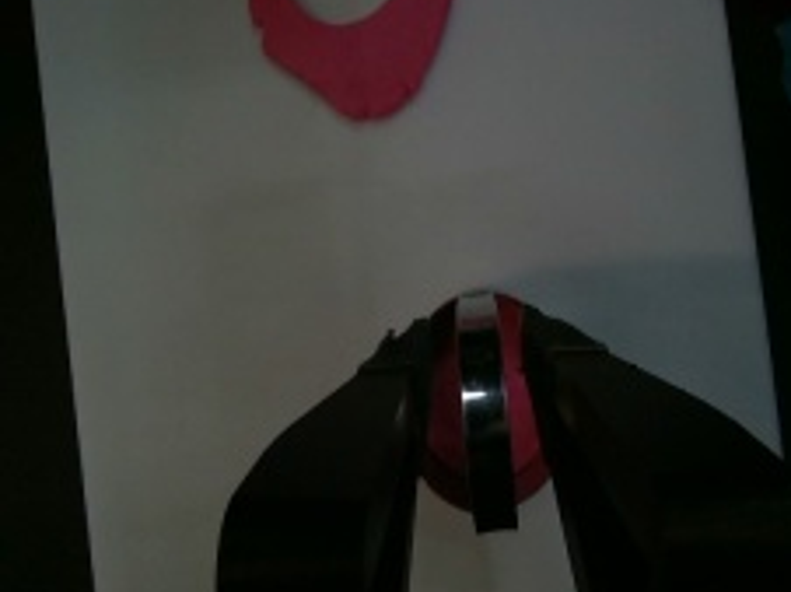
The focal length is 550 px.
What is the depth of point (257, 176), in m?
0.19
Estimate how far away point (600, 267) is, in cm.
18.5
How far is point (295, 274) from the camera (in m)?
0.19
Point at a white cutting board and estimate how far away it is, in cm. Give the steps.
Pixel: (232, 246)
Opposite edges: (60, 262), (743, 190)
Size in the image = √((743 − 60)² + (262 − 190)²) = 687 px
Physical size ≈ 23.7 cm
Distance from the camera = focal length × physical size ÷ size in the image = 550 × 23.7 ÷ 687 = 19.0 cm
